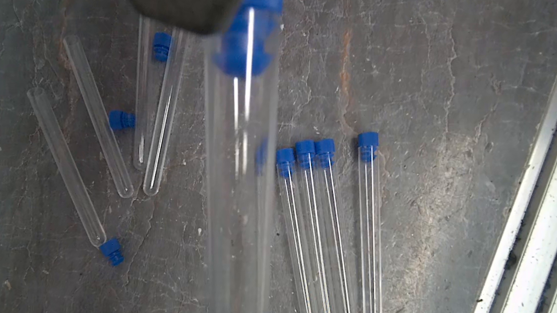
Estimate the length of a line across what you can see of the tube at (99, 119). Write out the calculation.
Actual span ~ 15.8 cm
Edges: (69, 36), (128, 197)
Apparent span = sqrt((128 - 69)**2 + (197 - 36)**2) = 171 px
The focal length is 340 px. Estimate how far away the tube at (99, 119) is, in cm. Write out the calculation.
Depth = focal length * actual span / apparent span = 340 * 15.8 / 171 = 31.4 cm
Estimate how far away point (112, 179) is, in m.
0.302
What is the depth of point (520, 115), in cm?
26.1
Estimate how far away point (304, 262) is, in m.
0.274
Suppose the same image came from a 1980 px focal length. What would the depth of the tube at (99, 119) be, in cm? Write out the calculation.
Depth = focal length * actual span / apparent span = 1980 * 15.8 / 171 = 182.9 cm
